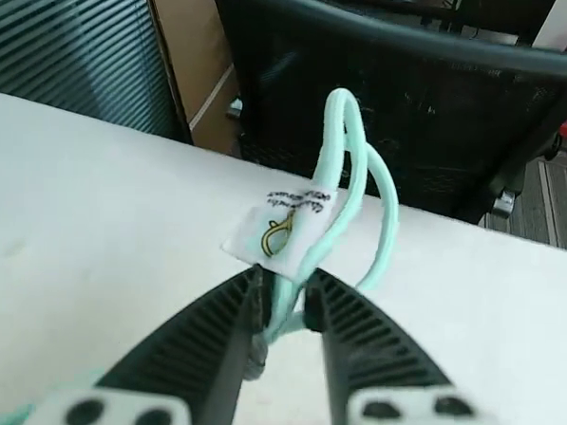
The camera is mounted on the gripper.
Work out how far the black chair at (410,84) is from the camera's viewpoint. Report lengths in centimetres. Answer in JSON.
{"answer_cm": 52.3}
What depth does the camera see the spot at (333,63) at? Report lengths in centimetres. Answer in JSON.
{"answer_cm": 53.5}
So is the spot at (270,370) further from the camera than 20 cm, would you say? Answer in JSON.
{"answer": true}
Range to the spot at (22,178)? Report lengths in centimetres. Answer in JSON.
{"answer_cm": 51.9}
